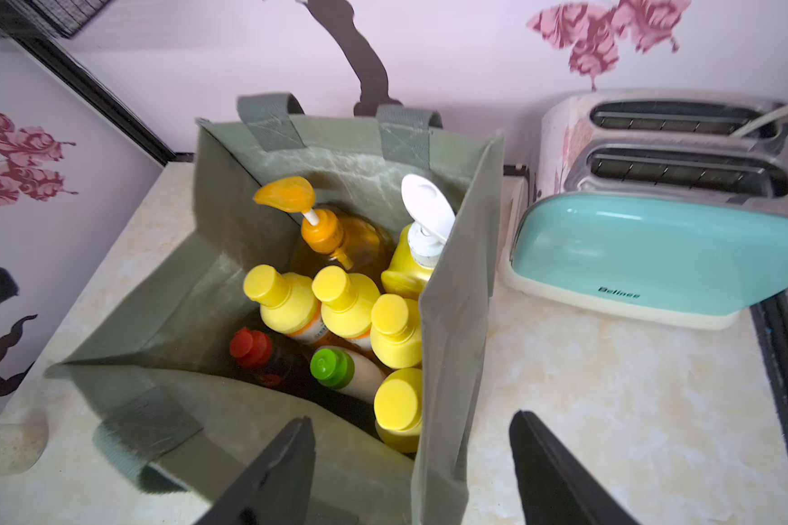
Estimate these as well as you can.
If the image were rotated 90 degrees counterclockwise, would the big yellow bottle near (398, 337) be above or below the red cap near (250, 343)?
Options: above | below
above
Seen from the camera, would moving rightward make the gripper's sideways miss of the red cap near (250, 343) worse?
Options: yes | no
yes
